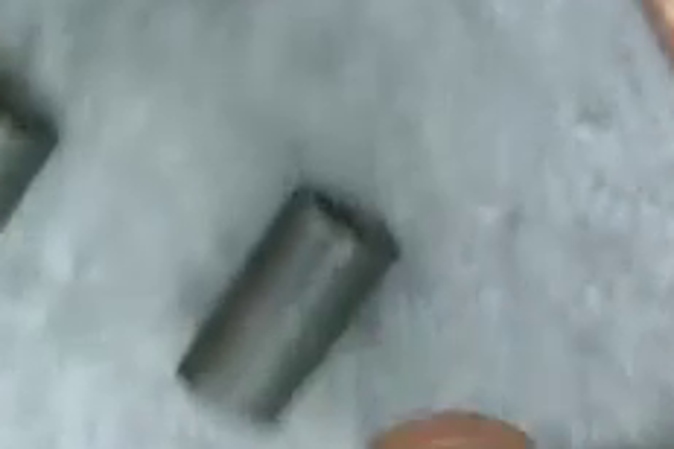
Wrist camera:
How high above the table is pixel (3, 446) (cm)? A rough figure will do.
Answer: approx. 0 cm
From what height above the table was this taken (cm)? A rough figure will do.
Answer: approx. 19 cm
